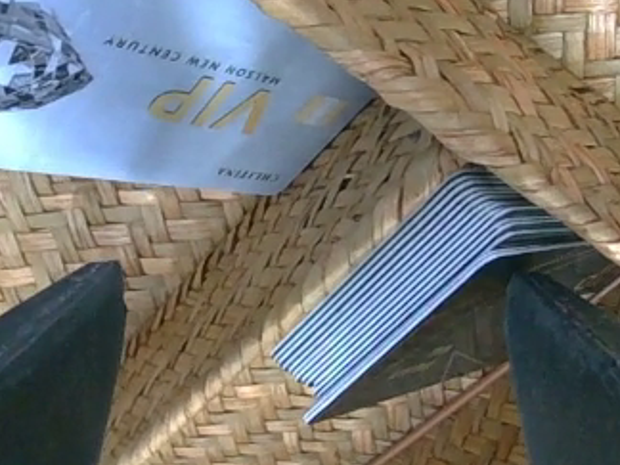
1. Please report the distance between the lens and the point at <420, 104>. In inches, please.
I'd estimate 4.6 in.
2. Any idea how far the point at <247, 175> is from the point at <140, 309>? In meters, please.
I get 0.072 m.
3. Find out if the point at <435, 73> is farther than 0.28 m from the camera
no
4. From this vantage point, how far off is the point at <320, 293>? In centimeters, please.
Close to 14.5 cm.
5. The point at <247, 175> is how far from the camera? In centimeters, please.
Looks like 17.4 cm.
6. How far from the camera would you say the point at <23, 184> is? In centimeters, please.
That's 20.9 cm.
